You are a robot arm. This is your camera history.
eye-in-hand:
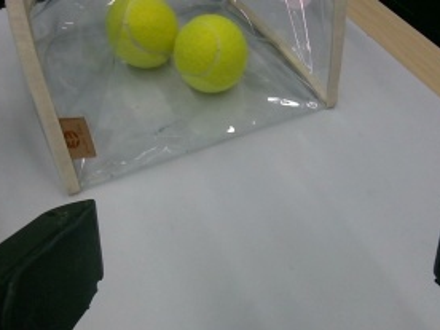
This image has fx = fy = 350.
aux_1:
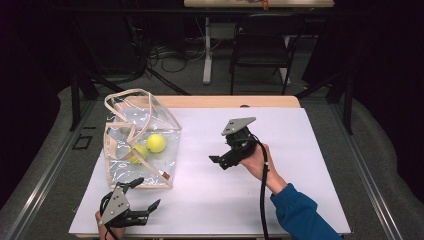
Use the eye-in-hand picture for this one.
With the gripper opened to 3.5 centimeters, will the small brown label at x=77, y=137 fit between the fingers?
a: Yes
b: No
a
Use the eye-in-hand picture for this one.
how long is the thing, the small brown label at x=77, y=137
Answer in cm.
3.0 centimeters.
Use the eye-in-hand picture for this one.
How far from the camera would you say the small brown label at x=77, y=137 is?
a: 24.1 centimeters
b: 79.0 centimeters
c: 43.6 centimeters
a
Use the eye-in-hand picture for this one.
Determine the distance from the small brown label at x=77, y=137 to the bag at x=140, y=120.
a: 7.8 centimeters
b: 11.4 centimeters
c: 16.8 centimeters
a
